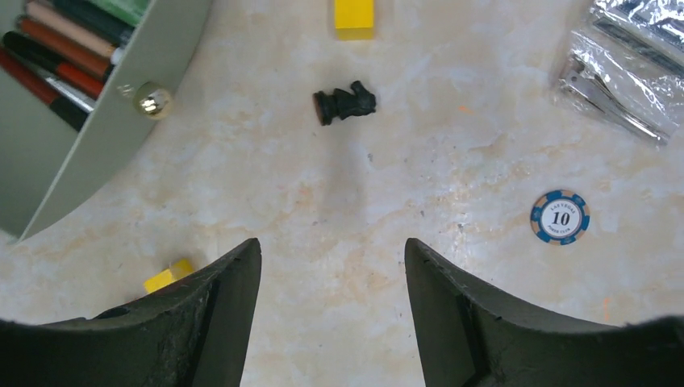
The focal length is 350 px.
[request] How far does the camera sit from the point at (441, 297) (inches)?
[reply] Approx. 3.8 inches
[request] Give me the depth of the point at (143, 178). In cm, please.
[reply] Approx. 27.2 centimeters
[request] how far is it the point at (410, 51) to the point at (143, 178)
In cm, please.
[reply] Approx. 22.3 centimeters
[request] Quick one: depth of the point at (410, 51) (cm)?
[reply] Approx. 24.4 centimeters
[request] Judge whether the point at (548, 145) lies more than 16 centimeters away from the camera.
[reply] Yep
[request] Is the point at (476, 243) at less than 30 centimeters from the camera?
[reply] Yep
